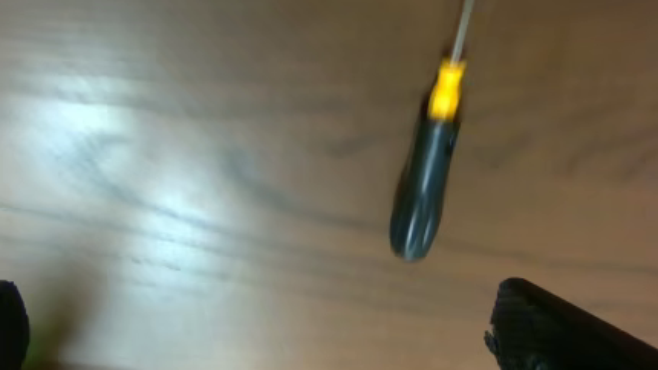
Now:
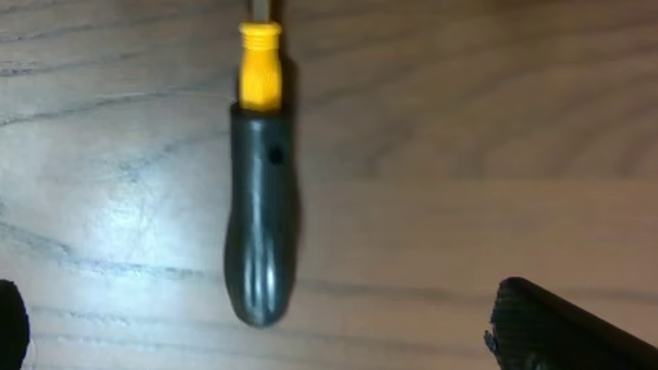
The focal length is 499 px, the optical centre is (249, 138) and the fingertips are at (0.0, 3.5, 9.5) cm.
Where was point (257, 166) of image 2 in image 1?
[432, 155]
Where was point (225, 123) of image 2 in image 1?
[408, 125]
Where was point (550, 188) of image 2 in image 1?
[615, 190]
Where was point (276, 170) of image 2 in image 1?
[446, 159]
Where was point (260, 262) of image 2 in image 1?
[422, 219]
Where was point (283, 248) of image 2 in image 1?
[437, 212]
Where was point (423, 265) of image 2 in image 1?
[518, 235]
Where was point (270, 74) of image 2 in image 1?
[453, 98]
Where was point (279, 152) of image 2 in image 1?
[449, 148]
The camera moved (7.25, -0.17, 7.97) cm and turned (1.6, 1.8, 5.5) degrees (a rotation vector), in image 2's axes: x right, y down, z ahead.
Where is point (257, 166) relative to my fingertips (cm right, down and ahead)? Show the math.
In image 1: (432, 155)
Lens distortion: small
Without the rotation = (432, 155) rotated by (-1.6, -1.8, -5.5) degrees = (416, 152)
Shift in x = 416 - 257 = 159 px
Pixels from centre = 416 - 249 = 167 px
Depth = (focal length · move right - pixels from centre · move ahead) / shift = (499 · 7.25 - 167 · 7.97) / 159 = (3617.75 - 1330.99) / 159 = 2286.76 / 159 = 14.4 cm
Right of the camera = (x - centre x) · depth / focal length = (257 - 249) · 14.4 / 499 = 0.2 cm
Down from the camera = (y - centre y) · depth / focal length = (166 - 138) · 14.4 / 499 = 0.8 cm
From the fingertips = (right, down, depth) - fingertips = (0.2, 0.8, 14.4) - (0.0, 3.5, 9.5) = (0.2, -2.7, 4.9) cm
Between the fingers? no
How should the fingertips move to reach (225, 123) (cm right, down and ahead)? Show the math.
In image 1: (408, 125)
Lens distortion: small
Without the rotation = (408, 125) rotated by (-1.6, -1.8, -5.5) degrees = (390, 125)
Shift in x = 390 - 225 = 165 px
Pixels from centre = 390 - 249 = 141 px
Depth = (focal length · move right - pixels from centre · move ahead) / shift = (499 · 7.25 - 141 · 7.97) / 165 = (3617.75 - 1123.77) / 165 = 2493.98 / 165 = 15.1 cm
Right of the camera = (x - centre x) · depth / focal length = (225 - 249) · 15.1 / 499 = -0.7 cm
Down from the camera = (y - centre y) · depth / focal length = (123 - 138) · 15.1 / 499 = -0.5 cm
From the fingertips = (right, down, depth) - fingertips = (-0.7, -0.5, 15.1) - (0.0, 3.5, 9.5) = (-0.7, -4.0, 5.6) cm
Between the fingers? no
